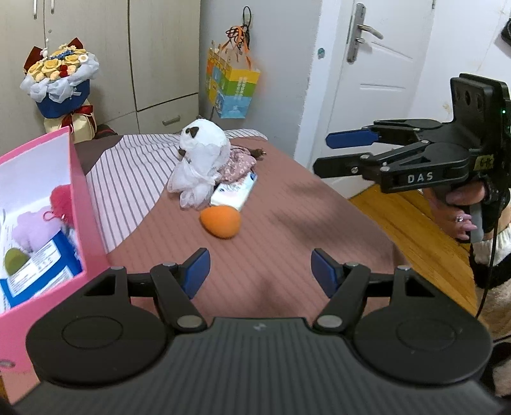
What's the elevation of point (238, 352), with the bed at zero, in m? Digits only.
0.172
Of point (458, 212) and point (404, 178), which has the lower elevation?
point (458, 212)
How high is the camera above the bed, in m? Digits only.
0.233
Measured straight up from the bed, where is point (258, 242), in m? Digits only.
0.000
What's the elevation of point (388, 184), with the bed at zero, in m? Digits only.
0.150
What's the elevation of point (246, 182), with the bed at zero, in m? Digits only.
0.022
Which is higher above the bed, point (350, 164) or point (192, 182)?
point (350, 164)
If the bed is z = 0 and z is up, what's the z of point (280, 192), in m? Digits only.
0.000
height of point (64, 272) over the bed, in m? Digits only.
0.024
